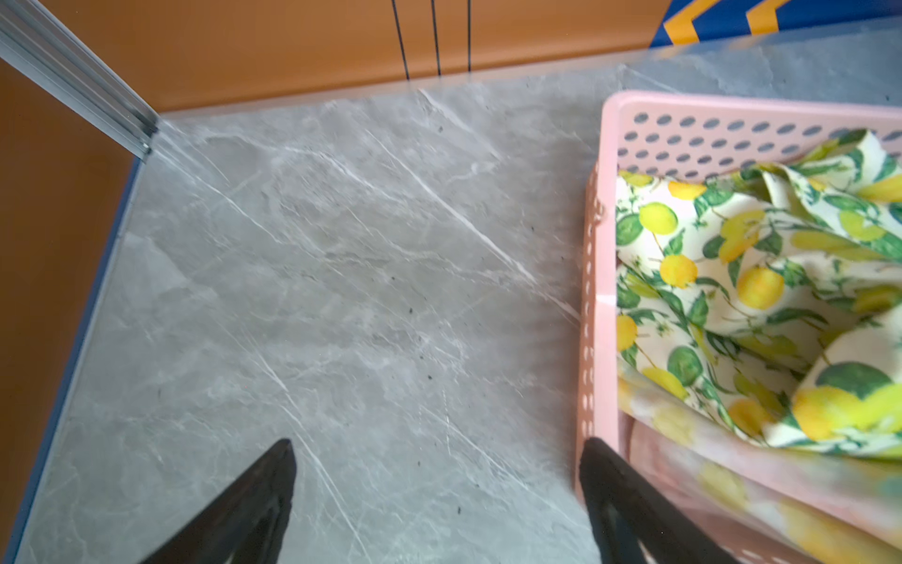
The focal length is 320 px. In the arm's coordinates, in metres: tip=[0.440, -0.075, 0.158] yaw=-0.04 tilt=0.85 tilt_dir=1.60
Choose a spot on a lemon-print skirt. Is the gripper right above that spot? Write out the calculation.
Lemon-print skirt: pixel (732, 274)
Going straight down, the gripper lands at: (456, 428)
Offset right in the picture ≈ 0.185 m
Offset up in the picture ≈ 0.090 m
Picture right, in the arm's axes = (cos(yaw), sin(yaw)) = (cos(-0.04), sin(-0.04)) = (0.999, -0.040)
Picture up, in the arm's axes = (-sin(yaw), cos(yaw)) = (0.040, 0.999)
Move = offset right * picture right + offset up * picture up = 0.185 * (0.999, -0.040) + 0.090 * (0.040, 0.999) = (0.188, 0.083) m
New position = tip + move = (0.440, -0.075) + (0.188, 0.083) = (0.628, 0.008) m
Distance to move = sqrt(0.188^2 + 0.083^2) = 0.206 m
Lined up (within 0.02 m)? 0.206 >= 0.02, so no
